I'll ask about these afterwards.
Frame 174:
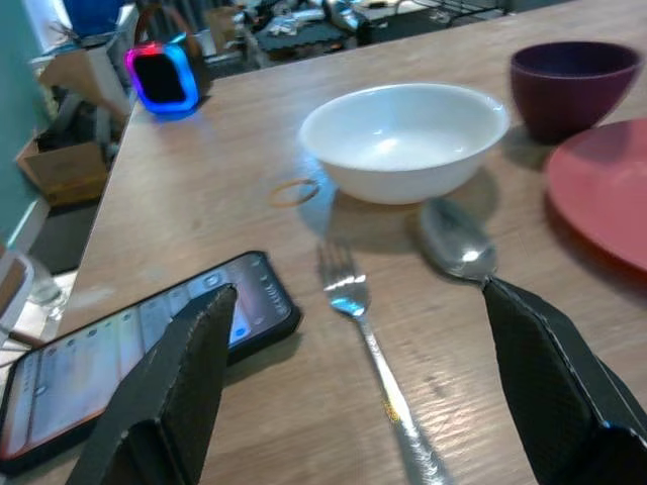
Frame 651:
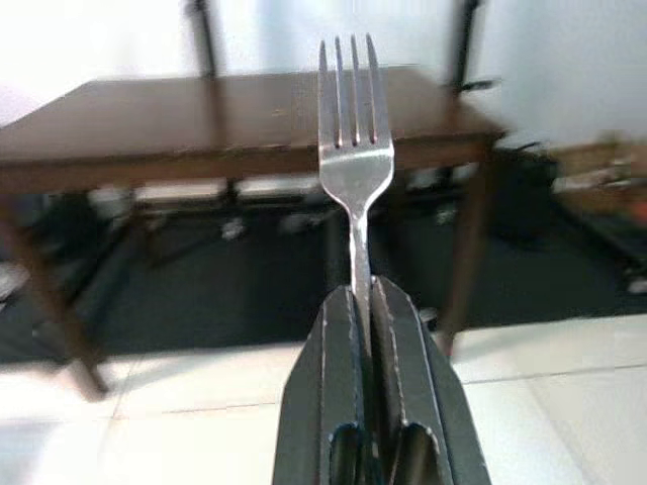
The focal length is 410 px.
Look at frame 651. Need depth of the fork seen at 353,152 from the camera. 13.3cm
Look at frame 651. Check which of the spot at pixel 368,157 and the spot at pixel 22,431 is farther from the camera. The spot at pixel 22,431
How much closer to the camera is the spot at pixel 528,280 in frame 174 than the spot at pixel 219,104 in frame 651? 68.6cm
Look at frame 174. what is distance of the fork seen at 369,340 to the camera 22.2cm
